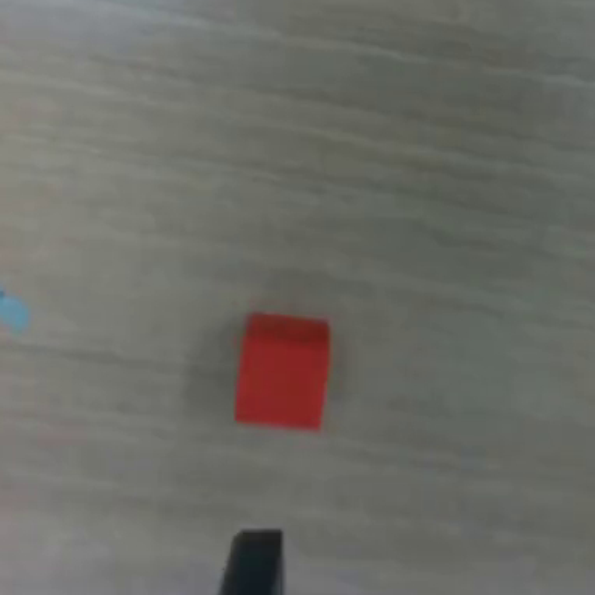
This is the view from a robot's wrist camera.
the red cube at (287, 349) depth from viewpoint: 26.9 cm
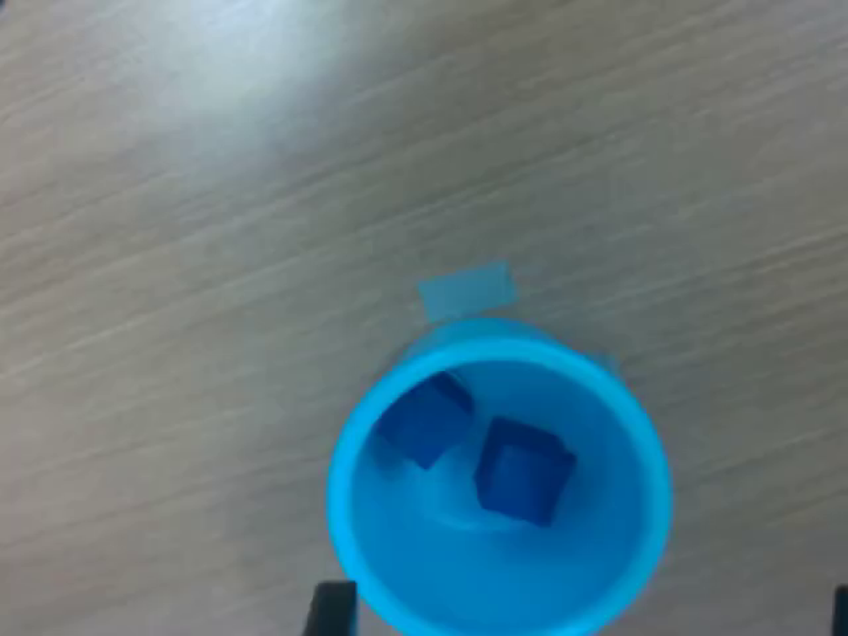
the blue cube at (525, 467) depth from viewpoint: 27.7 cm
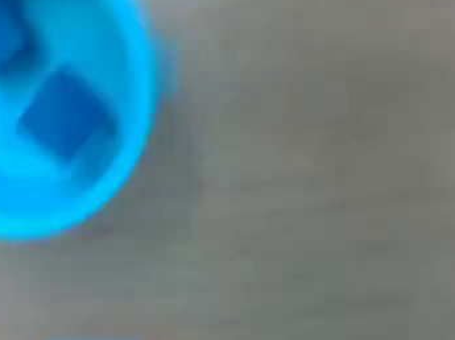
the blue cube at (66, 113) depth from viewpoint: 31.7 cm
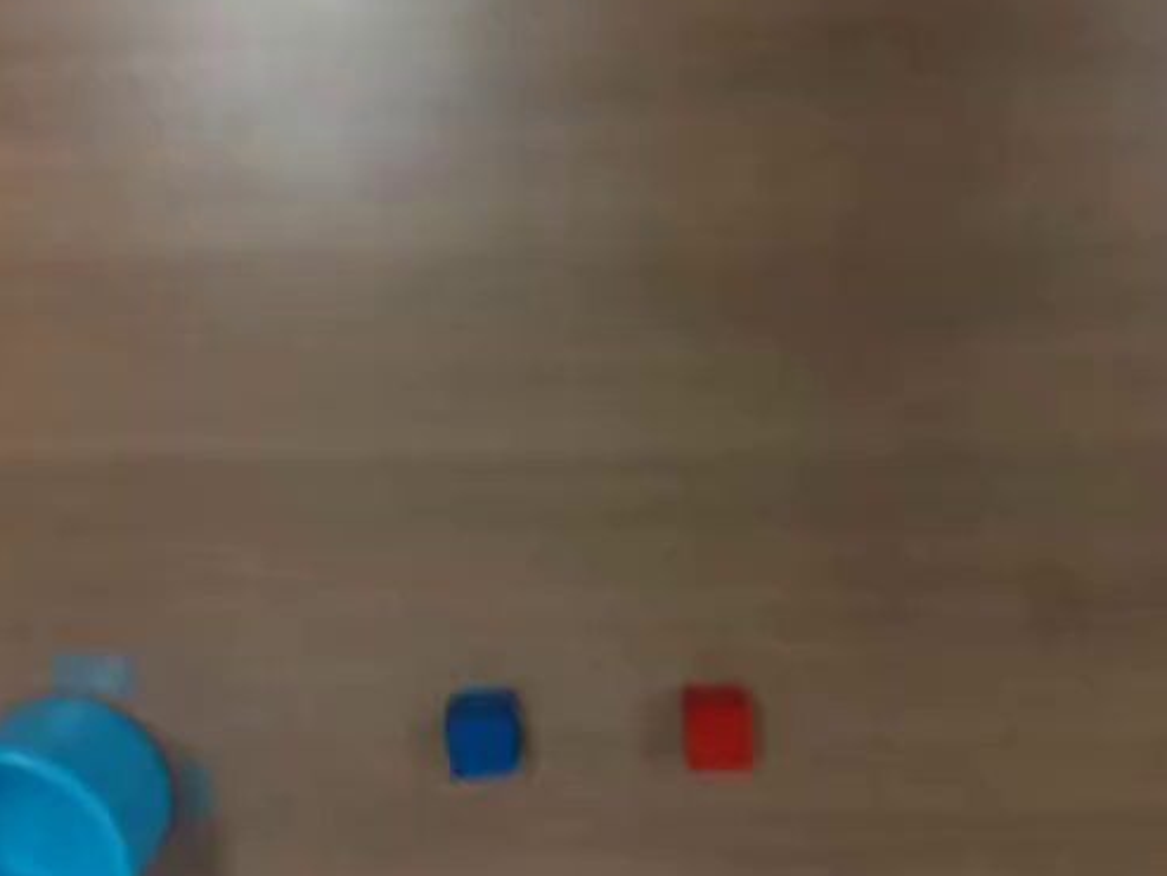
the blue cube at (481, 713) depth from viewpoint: 55.0 cm
